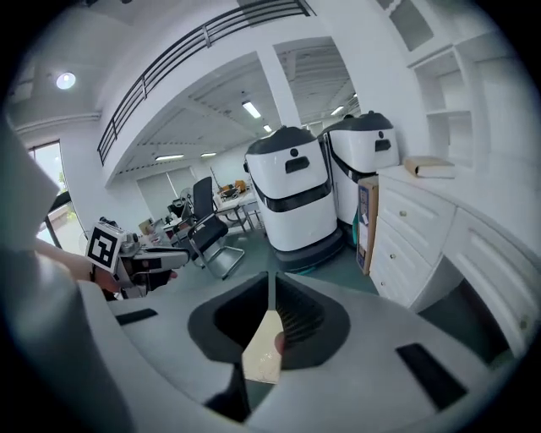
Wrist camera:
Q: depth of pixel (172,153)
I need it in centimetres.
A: Roughly 393.3 centimetres.
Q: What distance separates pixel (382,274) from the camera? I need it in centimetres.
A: Roughly 54.9 centimetres.
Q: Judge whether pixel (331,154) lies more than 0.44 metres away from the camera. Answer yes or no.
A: Yes.
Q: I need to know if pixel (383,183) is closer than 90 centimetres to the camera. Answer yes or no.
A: Yes.
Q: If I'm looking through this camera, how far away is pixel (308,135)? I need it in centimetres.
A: Roughly 76.3 centimetres.
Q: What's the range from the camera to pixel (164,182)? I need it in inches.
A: Roughly 188.7 inches.
